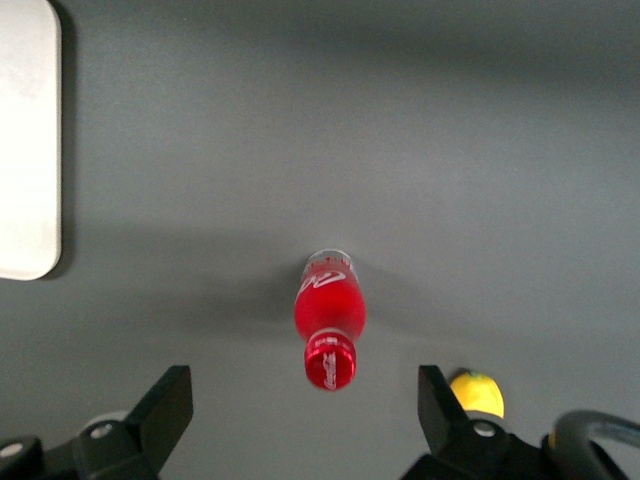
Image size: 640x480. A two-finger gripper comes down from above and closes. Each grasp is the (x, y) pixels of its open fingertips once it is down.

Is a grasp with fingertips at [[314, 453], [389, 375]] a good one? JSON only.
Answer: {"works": false, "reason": "misses"}

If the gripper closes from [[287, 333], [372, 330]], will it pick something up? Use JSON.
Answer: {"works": true}

